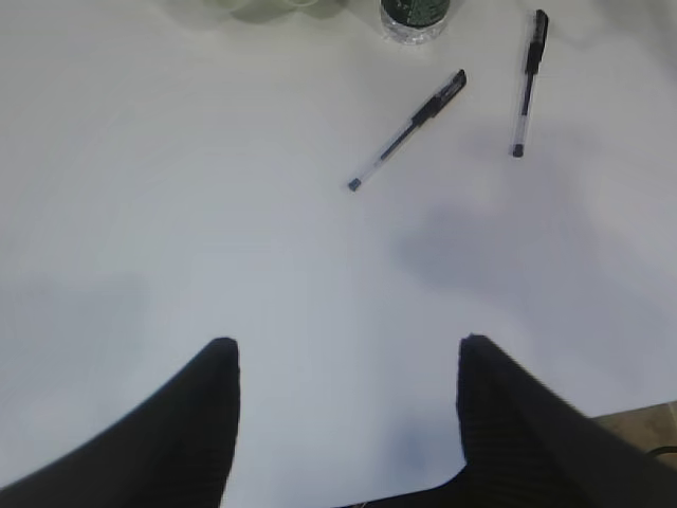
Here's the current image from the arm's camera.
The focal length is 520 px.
For the fingers to line up with the pen @ (450, 90), the hand should shift 9.3 centimeters right.
The planar move that aligns the end effector with the bottle @ (413, 21) is 5.8 centimeters right and 8.4 centimeters up.
Looking down the gripper's axis, the fingertips are behind the pen @ (450, 90) by 37.4 centimeters.
Along the tool axis, the bottle @ (413, 21) sits beyond the tool tip by 38.0 centimeters.
